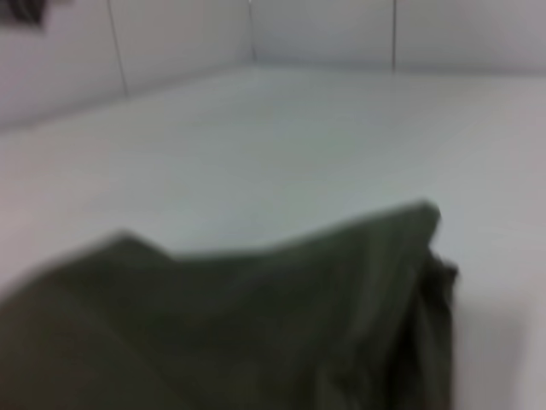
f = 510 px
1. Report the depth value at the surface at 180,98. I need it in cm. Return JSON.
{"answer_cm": 97.4}
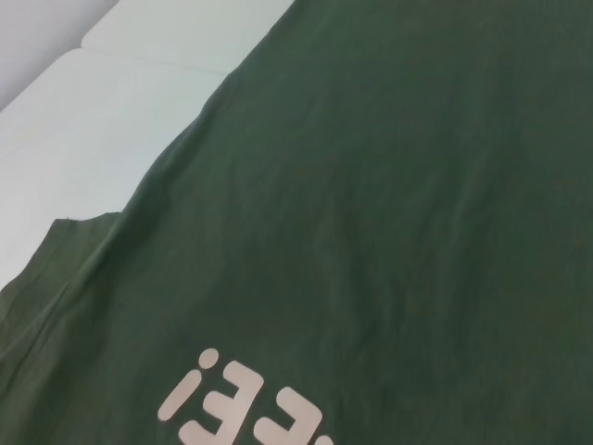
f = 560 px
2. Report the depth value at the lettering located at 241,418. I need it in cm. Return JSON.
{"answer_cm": 32.6}
